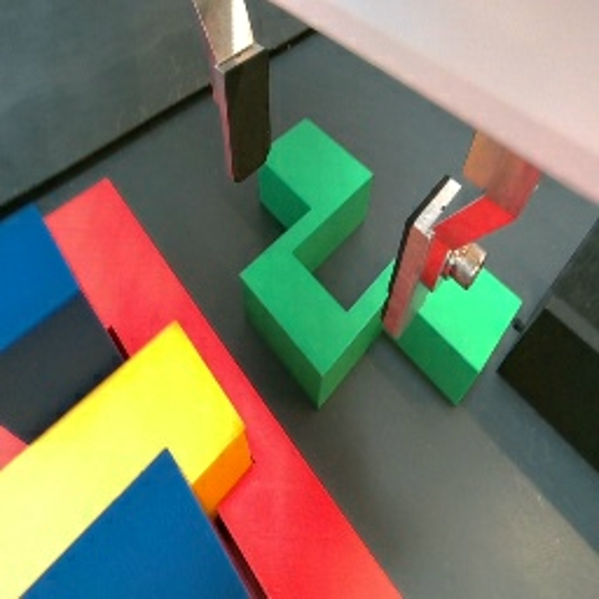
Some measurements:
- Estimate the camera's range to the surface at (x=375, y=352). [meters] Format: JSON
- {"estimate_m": 0.209}
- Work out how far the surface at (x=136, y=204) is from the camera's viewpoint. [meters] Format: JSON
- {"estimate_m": 0.256}
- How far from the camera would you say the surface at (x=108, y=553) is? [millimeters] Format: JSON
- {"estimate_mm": 66}
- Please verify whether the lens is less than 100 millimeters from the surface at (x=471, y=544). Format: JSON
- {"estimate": false}
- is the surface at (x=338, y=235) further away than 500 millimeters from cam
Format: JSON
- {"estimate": false}
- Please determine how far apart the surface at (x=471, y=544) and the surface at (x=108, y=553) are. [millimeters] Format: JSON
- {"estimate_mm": 161}
